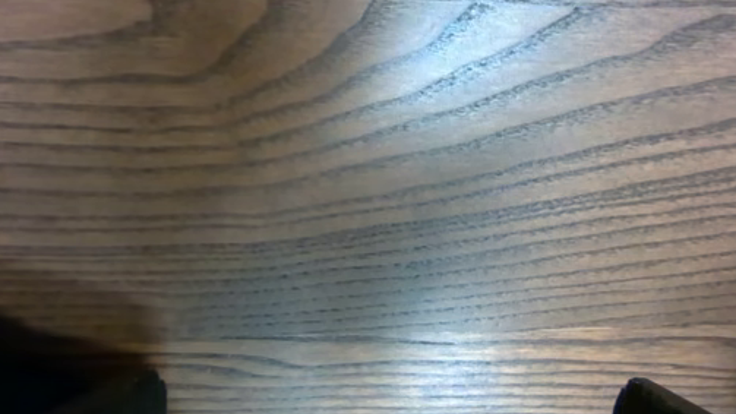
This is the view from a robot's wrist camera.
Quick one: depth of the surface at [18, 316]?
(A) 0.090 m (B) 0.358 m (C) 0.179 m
C
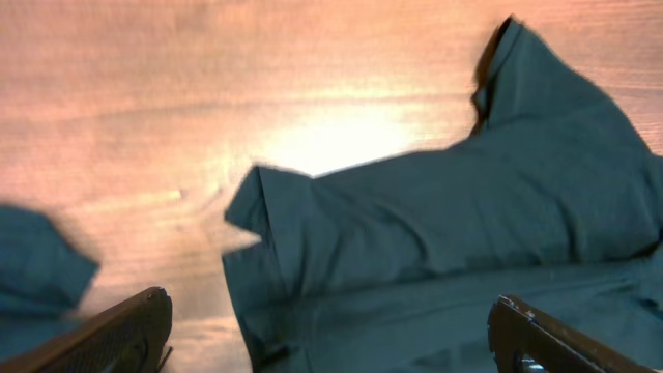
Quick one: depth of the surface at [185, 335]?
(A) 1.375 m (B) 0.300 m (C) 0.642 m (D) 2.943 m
B
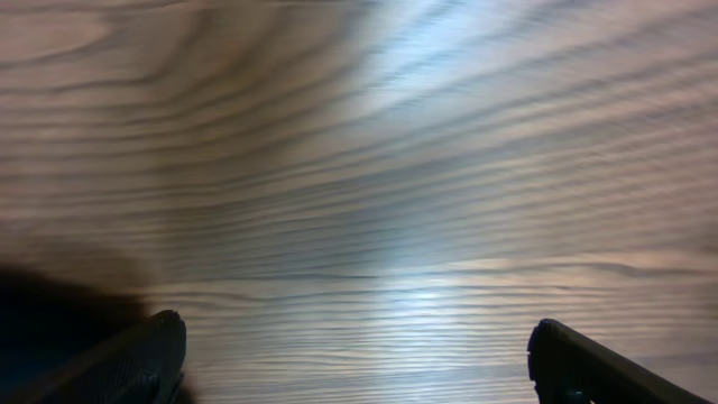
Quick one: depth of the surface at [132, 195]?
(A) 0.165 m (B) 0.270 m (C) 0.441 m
A
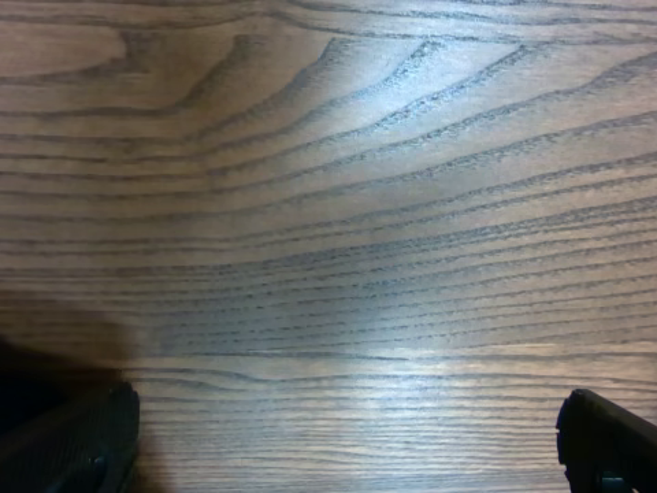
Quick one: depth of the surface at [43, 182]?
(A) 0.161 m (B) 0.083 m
A
